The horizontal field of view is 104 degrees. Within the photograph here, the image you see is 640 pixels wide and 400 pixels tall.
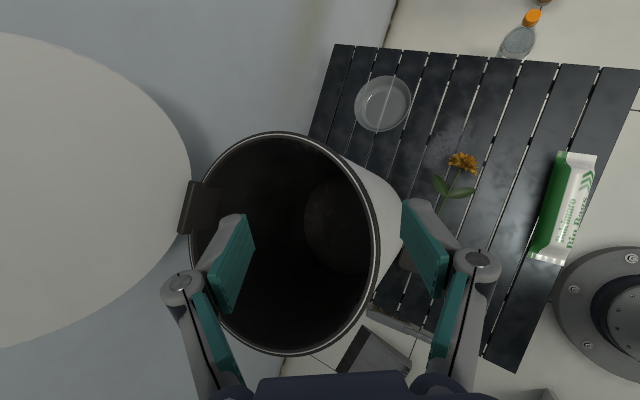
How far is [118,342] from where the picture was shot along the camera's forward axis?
396 millimetres

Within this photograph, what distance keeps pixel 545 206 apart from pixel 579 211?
41 mm

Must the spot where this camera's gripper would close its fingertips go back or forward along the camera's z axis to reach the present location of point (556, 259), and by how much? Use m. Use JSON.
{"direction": "forward", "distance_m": 0.296}

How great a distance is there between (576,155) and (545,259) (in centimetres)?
18.2

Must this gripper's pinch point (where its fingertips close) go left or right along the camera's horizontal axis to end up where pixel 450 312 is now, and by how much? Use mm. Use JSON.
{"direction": "right", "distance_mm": 36}

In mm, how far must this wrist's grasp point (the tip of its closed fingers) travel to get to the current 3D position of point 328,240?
465

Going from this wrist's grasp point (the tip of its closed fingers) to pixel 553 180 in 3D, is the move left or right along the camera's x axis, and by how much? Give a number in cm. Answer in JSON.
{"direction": "right", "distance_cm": 39.1}

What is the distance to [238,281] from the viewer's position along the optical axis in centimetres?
11.9

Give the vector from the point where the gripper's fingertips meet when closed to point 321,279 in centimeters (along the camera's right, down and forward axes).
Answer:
(0.0, 14.6, 37.9)

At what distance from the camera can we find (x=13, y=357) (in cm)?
28.7

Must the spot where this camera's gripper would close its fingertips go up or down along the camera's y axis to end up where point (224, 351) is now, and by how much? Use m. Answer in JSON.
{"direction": "down", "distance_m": 0.026}

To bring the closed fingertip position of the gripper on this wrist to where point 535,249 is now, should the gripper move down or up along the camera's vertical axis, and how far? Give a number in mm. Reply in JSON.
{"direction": "down", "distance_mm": 70}

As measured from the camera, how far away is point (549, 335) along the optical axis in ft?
2.565

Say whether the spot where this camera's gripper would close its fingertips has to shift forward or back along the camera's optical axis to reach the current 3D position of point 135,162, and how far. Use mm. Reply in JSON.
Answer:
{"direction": "forward", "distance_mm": 117}

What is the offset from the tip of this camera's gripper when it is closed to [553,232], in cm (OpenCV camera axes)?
(37.8, 3.7, 27.7)

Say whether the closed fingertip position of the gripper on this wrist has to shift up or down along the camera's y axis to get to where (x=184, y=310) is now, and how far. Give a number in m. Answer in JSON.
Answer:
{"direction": "down", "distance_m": 0.024}

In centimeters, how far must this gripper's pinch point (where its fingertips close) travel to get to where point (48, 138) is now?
22.7

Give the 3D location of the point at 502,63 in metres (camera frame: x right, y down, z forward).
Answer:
(0.351, -0.262, 0.486)

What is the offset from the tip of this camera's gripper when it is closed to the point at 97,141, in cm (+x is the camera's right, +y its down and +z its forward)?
(-19.7, -6.7, 8.4)

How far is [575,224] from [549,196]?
0.179ft
